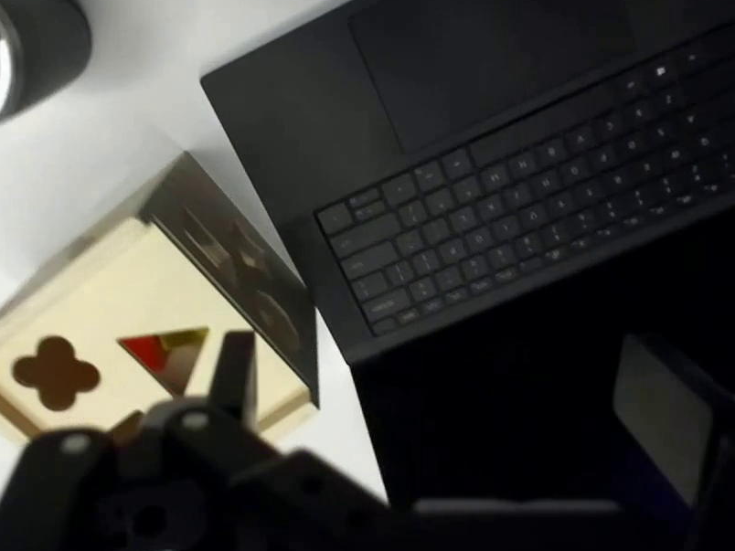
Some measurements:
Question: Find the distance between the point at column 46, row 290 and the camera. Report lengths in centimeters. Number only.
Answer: 30.7

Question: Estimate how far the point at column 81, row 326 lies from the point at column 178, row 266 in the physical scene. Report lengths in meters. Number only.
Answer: 0.060

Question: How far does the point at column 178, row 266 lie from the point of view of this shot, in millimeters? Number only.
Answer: 318

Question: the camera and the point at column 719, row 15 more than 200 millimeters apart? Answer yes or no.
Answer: Yes

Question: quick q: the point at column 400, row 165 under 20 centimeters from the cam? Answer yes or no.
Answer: No

